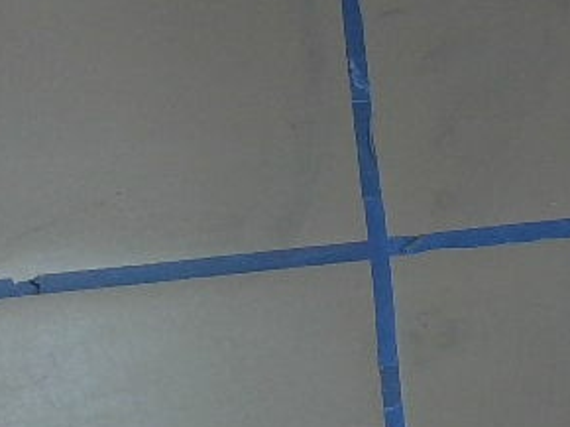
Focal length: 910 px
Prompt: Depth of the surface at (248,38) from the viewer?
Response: The surface at (248,38) sits about 47.2 centimetres away.

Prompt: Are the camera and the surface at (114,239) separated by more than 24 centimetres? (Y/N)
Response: Y.

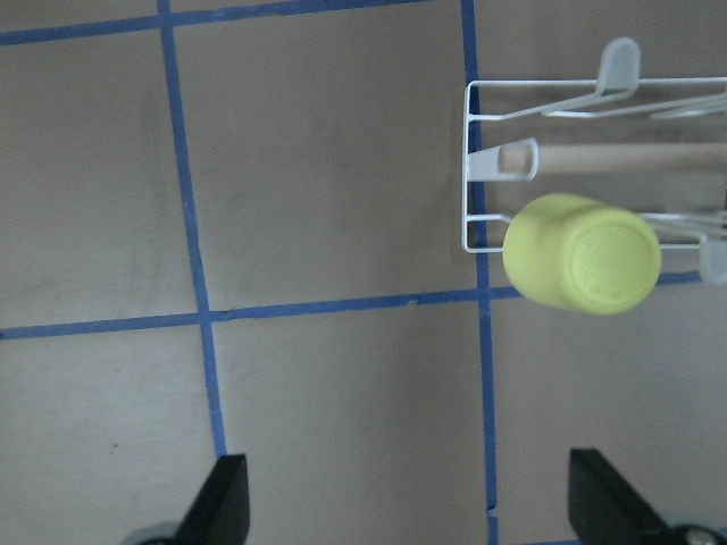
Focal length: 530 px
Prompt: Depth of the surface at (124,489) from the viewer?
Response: The surface at (124,489) sits about 47.5 centimetres away.

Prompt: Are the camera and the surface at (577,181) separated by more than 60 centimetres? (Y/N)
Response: N.

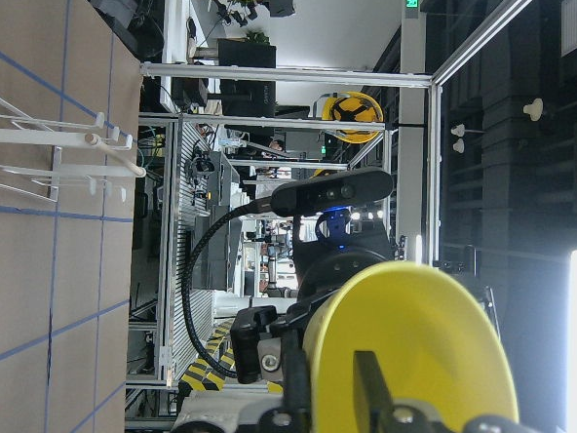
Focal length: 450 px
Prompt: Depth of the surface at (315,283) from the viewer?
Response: The surface at (315,283) sits about 28.2 centimetres away.

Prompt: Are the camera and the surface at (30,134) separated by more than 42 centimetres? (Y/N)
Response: Y.

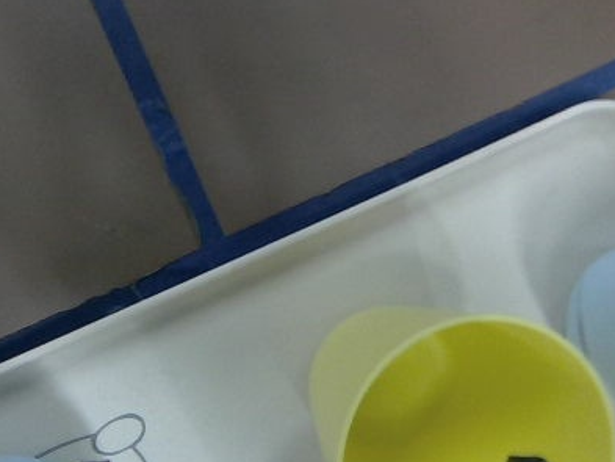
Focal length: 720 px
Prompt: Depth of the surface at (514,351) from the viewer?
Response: The surface at (514,351) sits about 25.5 centimetres away.

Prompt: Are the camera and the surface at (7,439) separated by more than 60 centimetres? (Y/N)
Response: N.

